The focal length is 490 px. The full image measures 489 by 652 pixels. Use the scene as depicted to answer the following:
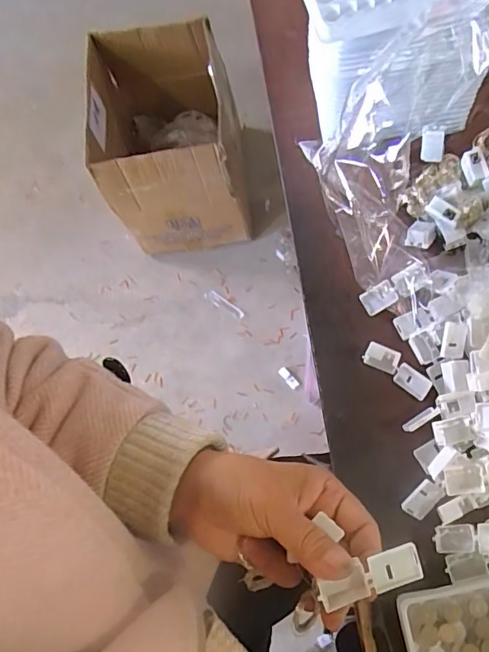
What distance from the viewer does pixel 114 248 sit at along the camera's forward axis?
4.415ft

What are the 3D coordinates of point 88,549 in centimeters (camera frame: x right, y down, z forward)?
(-7.4, 11.3, 25.6)

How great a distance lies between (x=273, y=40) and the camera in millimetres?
521

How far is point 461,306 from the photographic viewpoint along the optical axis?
36.3 cm

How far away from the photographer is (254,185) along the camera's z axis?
1264mm

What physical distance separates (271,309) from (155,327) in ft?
0.903

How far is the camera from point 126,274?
1314mm

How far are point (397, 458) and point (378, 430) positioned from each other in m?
0.025

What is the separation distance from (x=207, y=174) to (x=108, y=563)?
0.895 meters

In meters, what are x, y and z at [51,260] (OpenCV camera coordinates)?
(-0.473, -0.157, 1.408)

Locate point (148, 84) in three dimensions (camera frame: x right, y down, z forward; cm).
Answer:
(-21.1, -57.6, 131.3)

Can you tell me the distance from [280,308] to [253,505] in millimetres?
934

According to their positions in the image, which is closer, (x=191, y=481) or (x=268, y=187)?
(x=191, y=481)

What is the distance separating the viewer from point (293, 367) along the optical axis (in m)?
1.133

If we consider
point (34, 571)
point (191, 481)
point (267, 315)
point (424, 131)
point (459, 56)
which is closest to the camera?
point (34, 571)

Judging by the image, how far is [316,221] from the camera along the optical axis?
0.430 m

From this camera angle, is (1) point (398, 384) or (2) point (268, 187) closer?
(1) point (398, 384)

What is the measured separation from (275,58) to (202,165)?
533 mm

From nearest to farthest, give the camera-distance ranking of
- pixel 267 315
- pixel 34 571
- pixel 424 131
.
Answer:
pixel 34 571, pixel 424 131, pixel 267 315

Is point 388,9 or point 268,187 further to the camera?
point 268,187

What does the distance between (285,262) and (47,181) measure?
69.4 cm

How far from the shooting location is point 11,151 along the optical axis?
1.630m

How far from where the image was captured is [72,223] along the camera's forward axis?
1.404 metres
